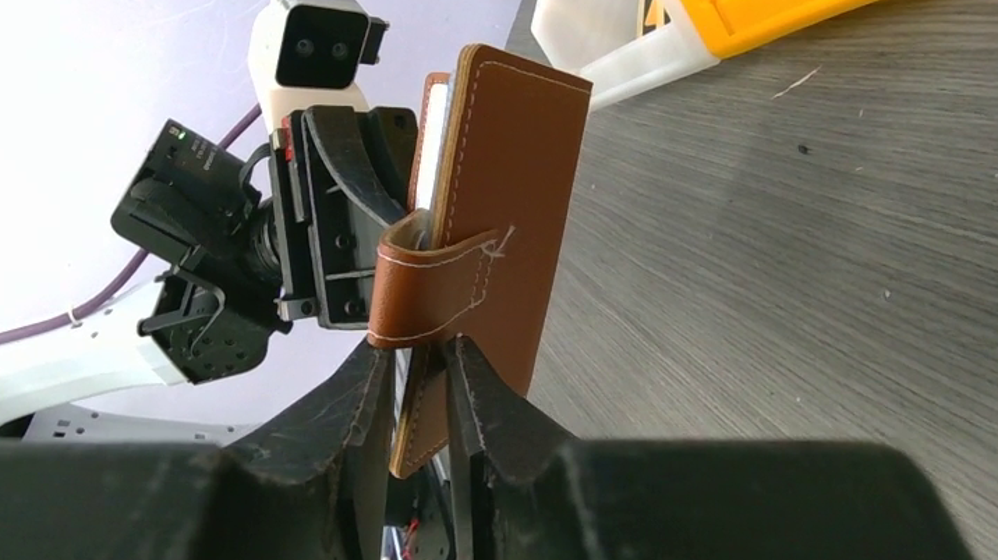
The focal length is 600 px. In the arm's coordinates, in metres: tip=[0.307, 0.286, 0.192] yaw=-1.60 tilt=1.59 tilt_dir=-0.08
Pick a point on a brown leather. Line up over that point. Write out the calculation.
Brown leather: pixel (466, 286)
Going straight down, the gripper lands at: (898, 467)
Gap right in the picture: about 0.019 m, after correcting for the viewing angle (in raw pixels, the point is left of the landing spot)
Gap up in the picture: about 0.006 m
Picture right, in the arm's axes = (cos(yaw), sin(yaw)) = (cos(-1.60), sin(-1.60)) = (-0.029, -1.000)
Picture up, in the arm's axes = (-sin(yaw), cos(yaw)) = (1.000, -0.029)
Move = gap right * picture right + gap up * picture up = 0.019 * (-0.029, -1.000) + 0.006 * (1.000, -0.029) = (0.005, -0.019) m
New position = tip + move = (0.307, 0.286) + (0.005, -0.019) = (0.312, 0.267) m
Distance to move = sqrt(0.005^2 + (-0.019)^2) = 0.01965 m
Lined up already (within 0.02 m)? 0.01965 < 0.02, so yes
